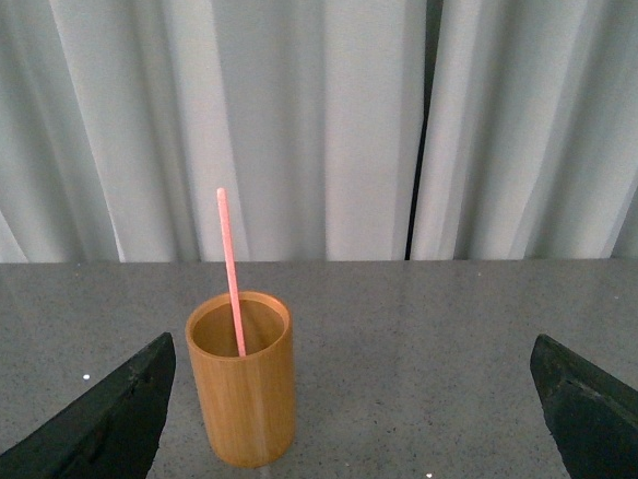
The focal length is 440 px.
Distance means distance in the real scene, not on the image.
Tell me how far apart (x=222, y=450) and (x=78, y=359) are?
225 millimetres

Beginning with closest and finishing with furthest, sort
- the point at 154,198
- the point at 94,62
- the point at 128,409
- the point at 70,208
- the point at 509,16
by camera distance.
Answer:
the point at 128,409 < the point at 94,62 < the point at 509,16 < the point at 154,198 < the point at 70,208

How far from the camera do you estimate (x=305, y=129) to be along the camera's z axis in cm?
59.6

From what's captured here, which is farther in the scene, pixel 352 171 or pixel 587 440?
pixel 352 171

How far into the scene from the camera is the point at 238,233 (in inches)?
24.77

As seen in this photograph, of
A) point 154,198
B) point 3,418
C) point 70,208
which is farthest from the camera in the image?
point 70,208

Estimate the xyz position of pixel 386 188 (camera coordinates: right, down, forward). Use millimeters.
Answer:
(92, -69, 600)

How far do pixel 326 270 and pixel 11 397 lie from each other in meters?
0.399

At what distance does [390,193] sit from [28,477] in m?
0.571

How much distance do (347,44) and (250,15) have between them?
0.115 meters

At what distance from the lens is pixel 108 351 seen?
484 mm

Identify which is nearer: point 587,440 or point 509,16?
point 587,440

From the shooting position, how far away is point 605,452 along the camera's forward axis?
7.8 centimetres

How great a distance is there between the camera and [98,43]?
0.494 m

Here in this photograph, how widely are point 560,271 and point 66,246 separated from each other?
0.748 metres

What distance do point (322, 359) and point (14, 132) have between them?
19.34 inches

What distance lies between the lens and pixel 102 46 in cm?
49.7

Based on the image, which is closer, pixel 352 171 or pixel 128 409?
pixel 128 409

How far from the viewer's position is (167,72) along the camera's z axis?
55.7 cm

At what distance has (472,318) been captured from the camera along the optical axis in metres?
0.539

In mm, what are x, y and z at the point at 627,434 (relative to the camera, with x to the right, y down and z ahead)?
(52, 33, 73)

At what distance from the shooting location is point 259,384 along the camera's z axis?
0.314 meters

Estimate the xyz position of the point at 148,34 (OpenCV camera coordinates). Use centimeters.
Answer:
(-21.1, -25.3, 53.3)
